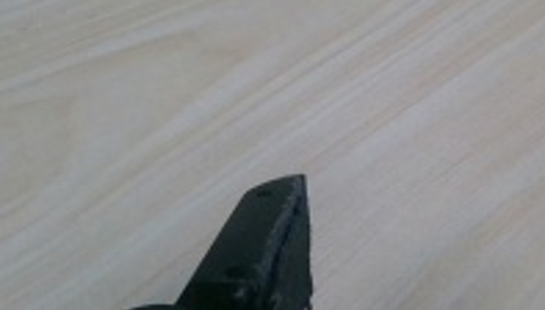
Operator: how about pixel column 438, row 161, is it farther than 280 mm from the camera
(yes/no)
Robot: no
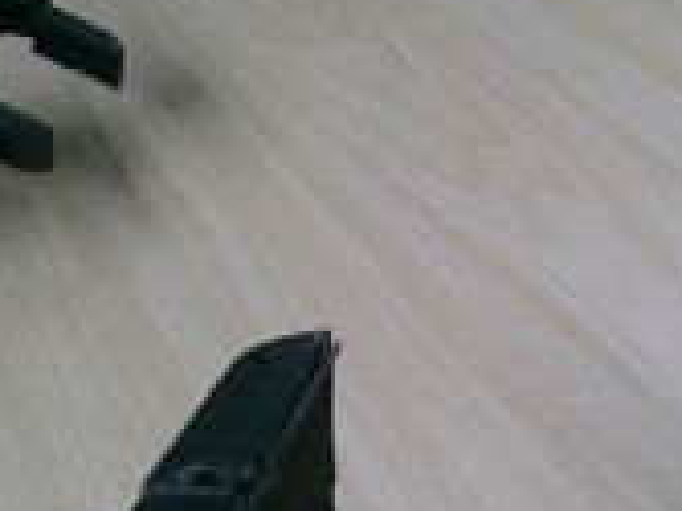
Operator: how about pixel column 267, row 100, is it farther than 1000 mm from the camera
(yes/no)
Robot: no
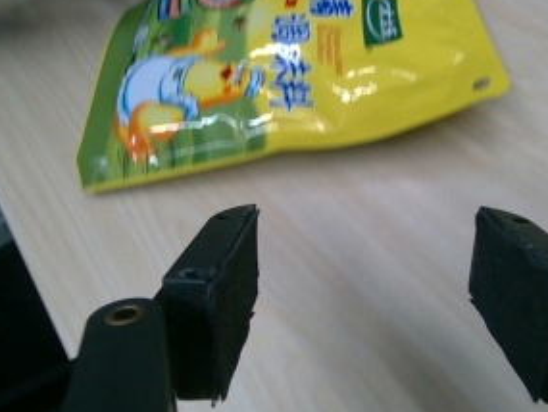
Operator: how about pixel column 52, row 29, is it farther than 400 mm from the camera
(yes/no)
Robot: no
